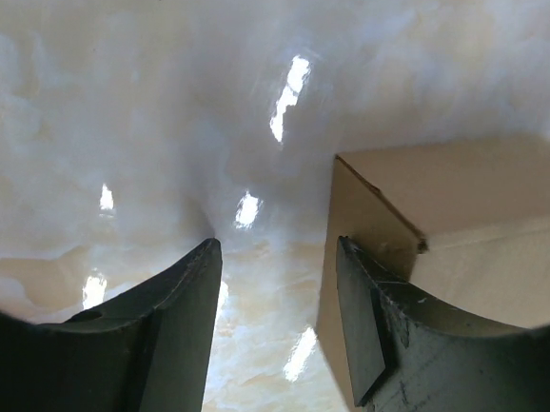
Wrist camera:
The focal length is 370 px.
* **further back: the surface at <424, 319> or the surface at <358, 264>:** the surface at <358, 264>
* **the surface at <381, 125> camera range:** 5.8 inches
* **line length the surface at <424, 319> to the surface at <287, 282>:** 4.3 inches
